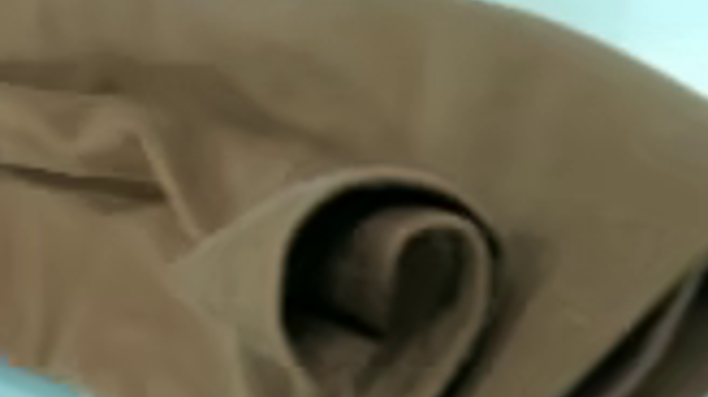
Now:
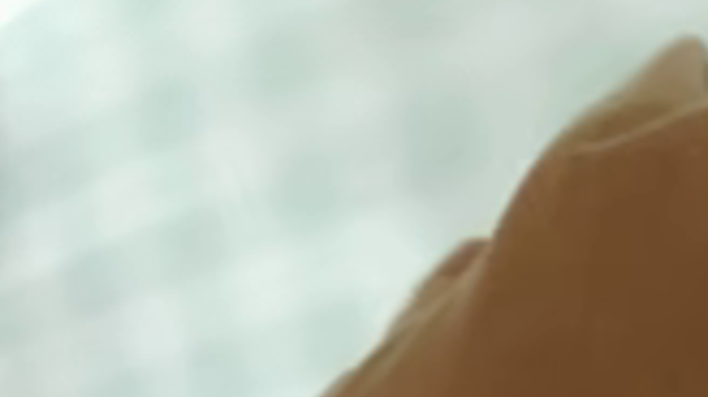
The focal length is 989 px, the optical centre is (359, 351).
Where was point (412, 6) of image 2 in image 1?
out of view
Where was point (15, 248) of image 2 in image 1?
out of view
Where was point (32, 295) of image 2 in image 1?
out of view
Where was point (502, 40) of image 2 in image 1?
out of view
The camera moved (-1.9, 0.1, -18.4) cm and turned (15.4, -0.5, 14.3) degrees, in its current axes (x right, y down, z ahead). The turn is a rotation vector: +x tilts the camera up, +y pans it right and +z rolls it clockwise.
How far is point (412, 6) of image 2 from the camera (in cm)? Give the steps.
Same point in image 1: out of view, so can't triangulate
Depth by eye ~ 50.9 cm
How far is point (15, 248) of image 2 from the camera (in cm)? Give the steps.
Same point in image 1: out of view, so can't triangulate
Depth by eye ~ 64.8 cm
